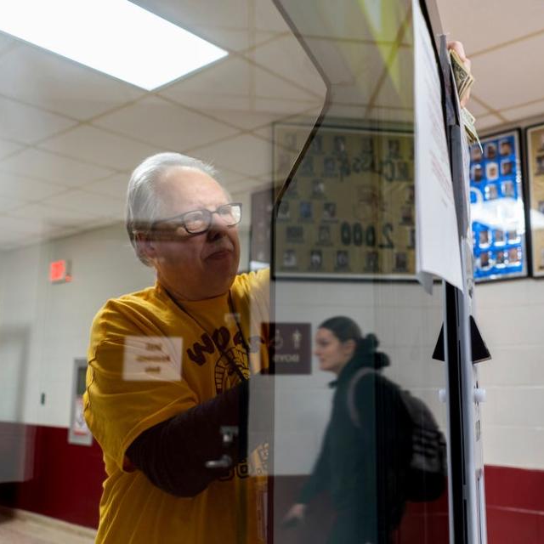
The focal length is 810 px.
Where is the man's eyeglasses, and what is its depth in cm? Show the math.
Position in the image: (206, 218)
Endpoints: (151, 227), (241, 212)
Apparent size = √((241 − 151)² + (227 − 212)²) = 91 px
Physical size ≈ 12.0 cm
Depth = focal length × physical size ÷ apparent size = 810 × 12.0 ÷ 91 = 106.8 cm
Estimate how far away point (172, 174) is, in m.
1.066
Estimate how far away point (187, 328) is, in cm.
105.2
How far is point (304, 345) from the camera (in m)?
1.021
